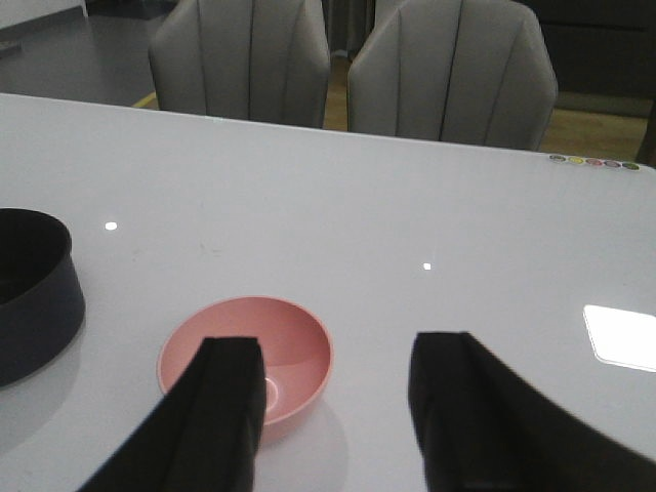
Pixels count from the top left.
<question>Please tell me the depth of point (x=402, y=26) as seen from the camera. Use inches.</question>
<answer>48.1 inches.</answer>
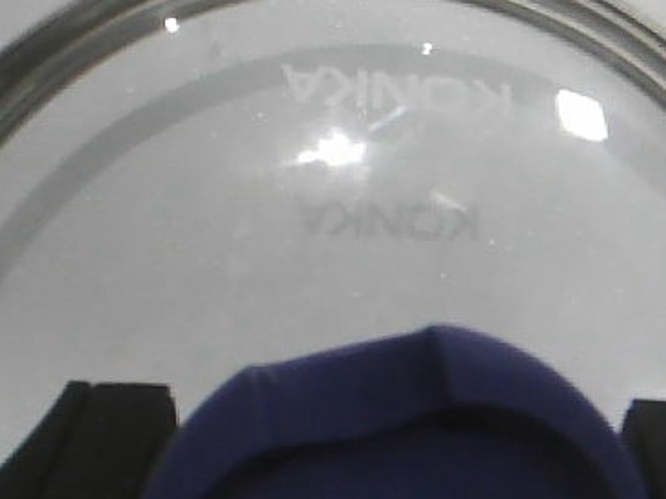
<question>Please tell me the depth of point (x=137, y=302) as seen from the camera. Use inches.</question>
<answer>6.7 inches.</answer>
